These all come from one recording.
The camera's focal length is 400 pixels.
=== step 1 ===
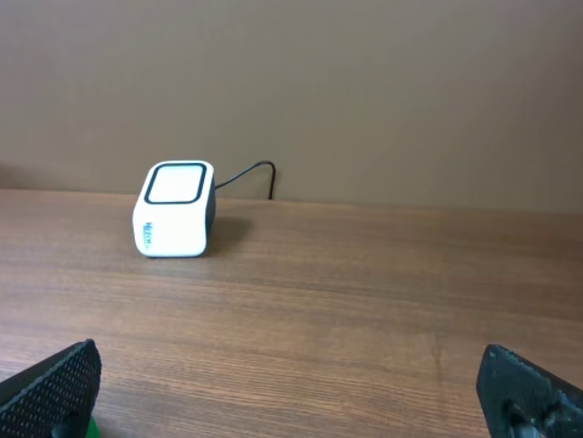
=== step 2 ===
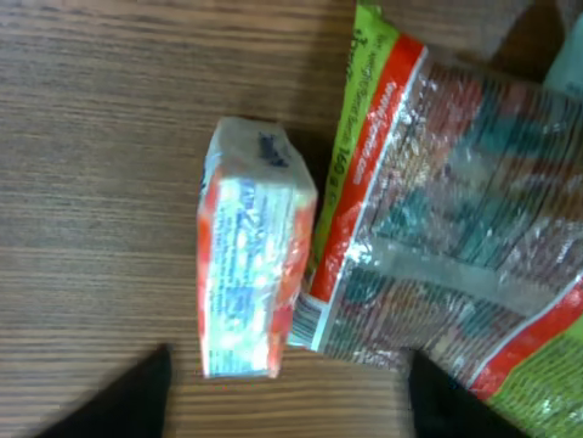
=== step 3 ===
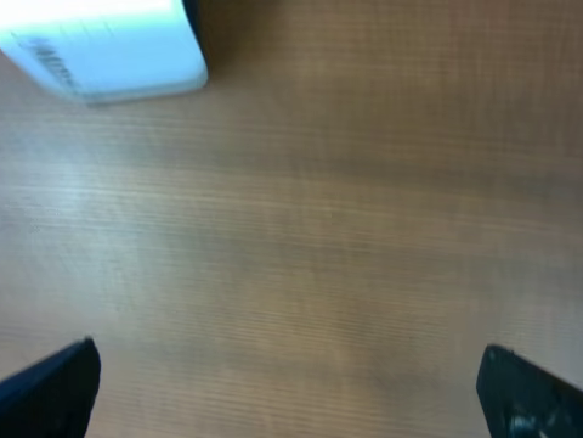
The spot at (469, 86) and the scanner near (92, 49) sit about 19 cm from each other.
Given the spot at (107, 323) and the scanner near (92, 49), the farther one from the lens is the spot at (107, 323).
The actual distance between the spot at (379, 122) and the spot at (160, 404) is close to 19 cm.
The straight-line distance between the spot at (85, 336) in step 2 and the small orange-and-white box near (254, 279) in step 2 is 12 cm.
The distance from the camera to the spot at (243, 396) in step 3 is 20 cm.
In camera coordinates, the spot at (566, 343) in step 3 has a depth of 19 cm.
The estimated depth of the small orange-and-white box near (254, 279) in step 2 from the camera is 11 cm.
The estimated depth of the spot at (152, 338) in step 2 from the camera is 19 cm.
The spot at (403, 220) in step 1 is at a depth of 57 cm.
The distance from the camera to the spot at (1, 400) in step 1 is 6 cm.
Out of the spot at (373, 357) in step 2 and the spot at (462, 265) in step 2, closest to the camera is the spot at (462, 265) in step 2.
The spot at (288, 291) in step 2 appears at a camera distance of 11 cm.
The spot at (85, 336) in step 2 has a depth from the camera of 19 cm.
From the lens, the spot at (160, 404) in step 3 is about 20 cm away.
